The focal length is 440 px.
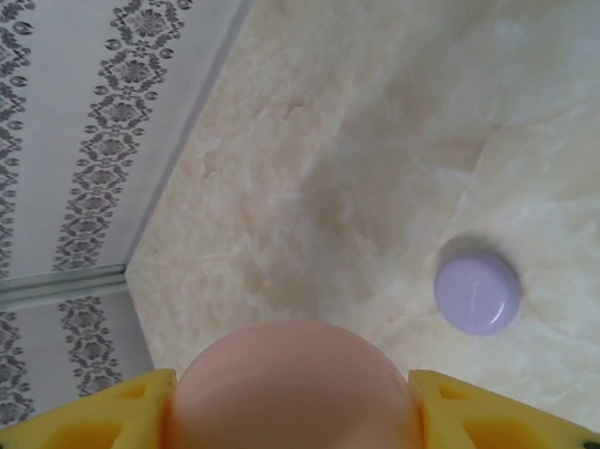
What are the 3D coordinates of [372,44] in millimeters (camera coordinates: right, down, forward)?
(51, -128, 311)

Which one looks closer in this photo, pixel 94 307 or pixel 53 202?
pixel 53 202

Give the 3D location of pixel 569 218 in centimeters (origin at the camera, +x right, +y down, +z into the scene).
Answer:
(13.9, -0.3, 22.6)

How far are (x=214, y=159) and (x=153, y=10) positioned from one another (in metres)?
0.16

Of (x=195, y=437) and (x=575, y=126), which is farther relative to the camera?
(x=575, y=126)

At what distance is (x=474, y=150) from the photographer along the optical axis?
262mm

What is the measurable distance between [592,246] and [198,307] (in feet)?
1.46

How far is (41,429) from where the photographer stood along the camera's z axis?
0.07m

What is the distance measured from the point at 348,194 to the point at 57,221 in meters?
0.48

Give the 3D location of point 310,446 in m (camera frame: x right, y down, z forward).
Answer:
(0.002, 0.038, 0.074)

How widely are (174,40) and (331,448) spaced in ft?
1.52

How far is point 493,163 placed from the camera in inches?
9.99

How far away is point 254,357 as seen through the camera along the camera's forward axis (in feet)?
0.26

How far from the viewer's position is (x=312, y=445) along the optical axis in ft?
0.24

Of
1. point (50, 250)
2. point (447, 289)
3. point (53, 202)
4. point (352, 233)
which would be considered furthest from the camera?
point (50, 250)

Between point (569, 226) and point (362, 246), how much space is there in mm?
143

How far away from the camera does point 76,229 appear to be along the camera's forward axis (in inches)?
25.95

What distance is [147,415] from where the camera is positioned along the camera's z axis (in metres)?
0.07

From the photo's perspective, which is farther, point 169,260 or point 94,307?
point 94,307

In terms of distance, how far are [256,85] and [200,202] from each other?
168 mm

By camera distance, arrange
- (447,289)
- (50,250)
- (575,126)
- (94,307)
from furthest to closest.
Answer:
(94,307) → (50,250) → (447,289) → (575,126)

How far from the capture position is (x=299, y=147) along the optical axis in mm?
379

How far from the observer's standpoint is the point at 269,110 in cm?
40.7
